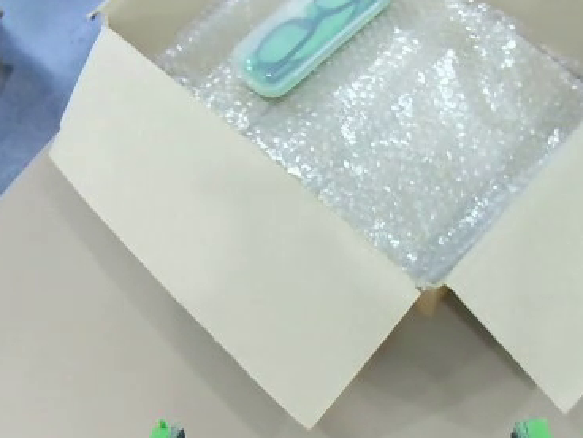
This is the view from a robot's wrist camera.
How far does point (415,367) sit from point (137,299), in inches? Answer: Roughly 9.2 inches
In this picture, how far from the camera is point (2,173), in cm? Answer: Roughly 170.0 centimetres
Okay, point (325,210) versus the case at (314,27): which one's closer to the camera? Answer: Point (325,210)
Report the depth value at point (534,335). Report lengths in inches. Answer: Roughly 13.0 inches
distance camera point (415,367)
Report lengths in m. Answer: Roughly 0.408 metres
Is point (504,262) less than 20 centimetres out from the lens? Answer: No
